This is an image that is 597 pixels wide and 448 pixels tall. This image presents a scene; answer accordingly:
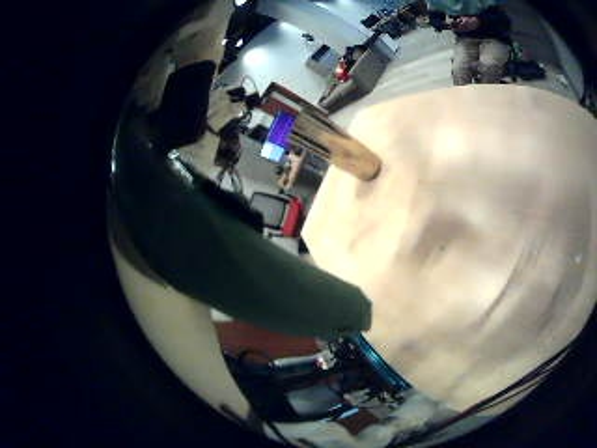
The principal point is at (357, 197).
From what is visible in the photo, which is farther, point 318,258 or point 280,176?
point 280,176

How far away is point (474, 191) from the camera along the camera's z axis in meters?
0.22

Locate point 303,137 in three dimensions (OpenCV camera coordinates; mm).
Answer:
(-130, -141, 301)

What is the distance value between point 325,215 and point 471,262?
1.724 feet

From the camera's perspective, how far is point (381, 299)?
0.28 meters

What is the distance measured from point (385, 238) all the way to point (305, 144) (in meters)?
0.30

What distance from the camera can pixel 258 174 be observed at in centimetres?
199.0

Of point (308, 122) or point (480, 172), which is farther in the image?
point (308, 122)

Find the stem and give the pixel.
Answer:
(224, 243)

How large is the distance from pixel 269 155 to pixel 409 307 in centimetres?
221.0

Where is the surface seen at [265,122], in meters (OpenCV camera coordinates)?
(-2.319, -1.879, 2.834)

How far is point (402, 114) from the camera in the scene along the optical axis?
443 millimetres

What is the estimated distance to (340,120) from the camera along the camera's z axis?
2.76 metres

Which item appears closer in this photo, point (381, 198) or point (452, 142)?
point (452, 142)

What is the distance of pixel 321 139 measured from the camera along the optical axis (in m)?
0.32

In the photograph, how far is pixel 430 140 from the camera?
33.1 cm

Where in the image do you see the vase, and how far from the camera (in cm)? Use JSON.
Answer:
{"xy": [336, 146], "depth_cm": 34.1}

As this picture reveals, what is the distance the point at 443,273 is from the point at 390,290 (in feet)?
0.41

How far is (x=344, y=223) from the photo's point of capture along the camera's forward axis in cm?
47.9
